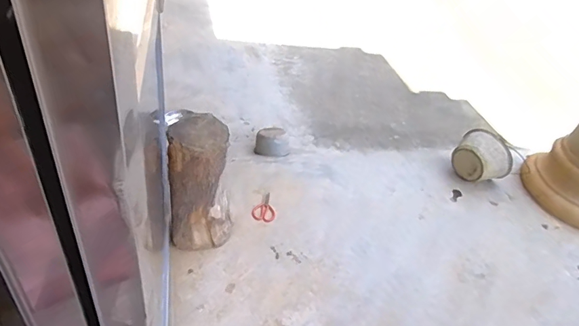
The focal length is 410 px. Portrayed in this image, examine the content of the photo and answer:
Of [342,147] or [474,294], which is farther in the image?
[342,147]

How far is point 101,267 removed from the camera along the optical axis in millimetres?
1200

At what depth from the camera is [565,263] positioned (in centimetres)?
184.5

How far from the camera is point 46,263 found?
3.321ft

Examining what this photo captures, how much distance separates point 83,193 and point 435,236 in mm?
1592

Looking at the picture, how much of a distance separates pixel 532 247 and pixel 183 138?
163.0 centimetres

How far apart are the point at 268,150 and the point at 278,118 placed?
48.2cm

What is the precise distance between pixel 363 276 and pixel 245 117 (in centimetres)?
128.9

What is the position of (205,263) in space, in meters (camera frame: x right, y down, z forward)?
(-0.318, 0.380, 1.570)

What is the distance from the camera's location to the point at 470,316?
5.175ft

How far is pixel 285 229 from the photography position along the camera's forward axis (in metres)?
1.77

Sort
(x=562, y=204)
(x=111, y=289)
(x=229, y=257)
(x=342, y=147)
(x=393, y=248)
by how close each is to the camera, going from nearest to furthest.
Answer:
(x=111, y=289), (x=229, y=257), (x=393, y=248), (x=562, y=204), (x=342, y=147)

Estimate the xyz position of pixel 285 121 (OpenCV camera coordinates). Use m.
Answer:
(-0.024, -0.261, 2.629)

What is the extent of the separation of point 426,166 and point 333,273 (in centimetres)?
101.7

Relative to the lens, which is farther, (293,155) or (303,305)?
(293,155)

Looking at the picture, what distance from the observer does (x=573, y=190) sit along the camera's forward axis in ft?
6.53

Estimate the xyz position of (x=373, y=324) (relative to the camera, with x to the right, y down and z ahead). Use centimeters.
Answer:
(30.1, 57.9, 148.5)

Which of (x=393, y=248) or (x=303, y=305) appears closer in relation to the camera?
(x=303, y=305)

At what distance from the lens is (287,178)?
6.666 feet

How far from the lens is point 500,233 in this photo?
1944 millimetres

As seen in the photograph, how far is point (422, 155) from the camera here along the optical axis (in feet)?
8.03

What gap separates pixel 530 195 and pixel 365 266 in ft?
3.43

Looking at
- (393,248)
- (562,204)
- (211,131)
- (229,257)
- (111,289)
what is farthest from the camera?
(562,204)
